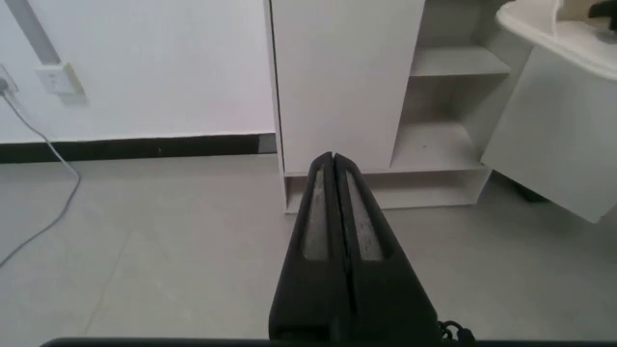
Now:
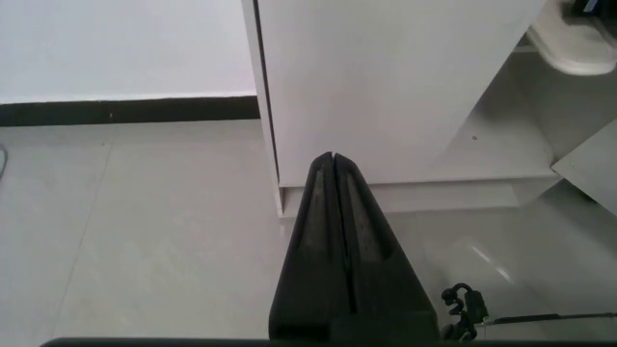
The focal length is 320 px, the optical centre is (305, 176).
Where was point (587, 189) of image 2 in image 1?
[503, 171]
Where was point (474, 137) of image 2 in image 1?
[424, 145]
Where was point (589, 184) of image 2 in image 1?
[502, 167]
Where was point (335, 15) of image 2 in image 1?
[314, 47]
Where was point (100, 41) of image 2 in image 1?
[166, 94]
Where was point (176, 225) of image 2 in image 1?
[206, 220]
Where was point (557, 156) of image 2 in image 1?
[481, 150]
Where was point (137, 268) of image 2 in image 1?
[175, 248]
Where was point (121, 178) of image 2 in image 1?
[165, 191]
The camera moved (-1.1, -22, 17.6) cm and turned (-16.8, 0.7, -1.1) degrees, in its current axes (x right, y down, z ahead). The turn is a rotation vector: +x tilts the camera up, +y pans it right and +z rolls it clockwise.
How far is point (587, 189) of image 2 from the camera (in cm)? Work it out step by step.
In image 1: (503, 171)
Lens distortion: small
Without the rotation = (503, 171) rotated by (16.8, -0.7, 1.1) degrees = (508, 78)
Shift in y = 78 - 189 = -111 px
Pixels from centre = 78 - 176 = -98 px
Depth = (focal length · move down - pixels from centre · move ahead) / shift = (320 · (-22) - (-98) · 17.6) / (-111) = (-7040 - (-1724.8)) / (-111) = -5315.2 / (-111) = 47.9 cm
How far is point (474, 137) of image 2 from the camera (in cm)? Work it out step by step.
In image 1: (424, 145)
Lens distortion: small
Without the rotation = (424, 145) rotated by (16.8, -0.7, 1.1) degrees = (430, 47)
Shift in y = 47 - 137 = -90 px
Pixels from centre = 47 - 176 = -129 px
Depth = (focal length · move down - pixels from centre · move ahead) / shift = (320 · (-22) - (-129) · 17.6) / (-90) = (-7040 - (-2270.4)) / (-90) = -4769.6 / (-90) = 53.0 cm
